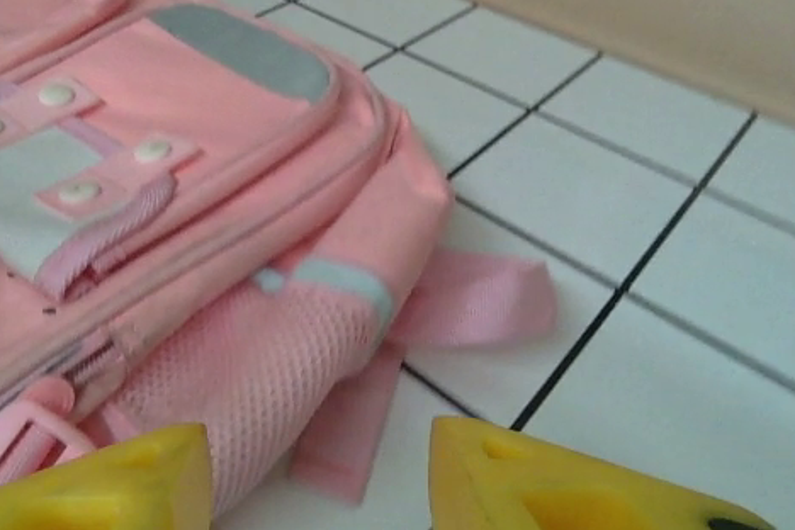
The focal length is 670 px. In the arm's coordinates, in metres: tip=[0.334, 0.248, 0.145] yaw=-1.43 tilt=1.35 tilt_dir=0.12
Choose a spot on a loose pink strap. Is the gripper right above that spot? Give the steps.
Loose pink strap: at (473, 303)
Spot straight below the gripper: below the picture
Gap right in the picture: about 0.068 m
Gap up in the picture: about 0.125 m
Picture right, in the arm's axes = (cos(yaw), sin(yaw)) = (cos(-1.43), sin(-1.43)) = (0.140, -0.990)
Picture up, in the arm's axes = (-sin(yaw), cos(yaw)) = (0.990, 0.140)
Move = gap right * picture right + gap up * picture up = 0.068 * (0.140, -0.990) + 0.125 * (0.990, 0.140) = (0.133, -0.050) m
Target = tip + move = (0.334, 0.248) + (0.133, -0.050) = (0.467, 0.198) m
Distance to move = sqrt(0.133^2 + (-0.050)^2) = 0.142 m
Lined up (within 0.02 m)? 0.142 >= 0.02, so no
